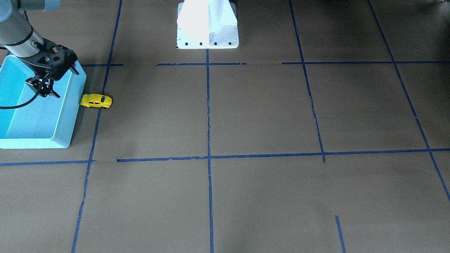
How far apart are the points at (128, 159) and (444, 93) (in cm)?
125.0
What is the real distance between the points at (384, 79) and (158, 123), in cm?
93.1
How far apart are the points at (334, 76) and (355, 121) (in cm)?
21.3
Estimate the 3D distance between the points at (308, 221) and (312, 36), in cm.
78.1
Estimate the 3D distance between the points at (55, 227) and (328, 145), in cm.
92.0
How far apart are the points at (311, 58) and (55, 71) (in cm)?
90.5
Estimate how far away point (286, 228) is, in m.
0.750
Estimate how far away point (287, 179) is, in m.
0.815
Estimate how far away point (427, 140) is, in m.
0.893
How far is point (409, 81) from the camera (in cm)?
100.8
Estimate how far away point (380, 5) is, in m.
1.189
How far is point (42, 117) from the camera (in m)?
0.860
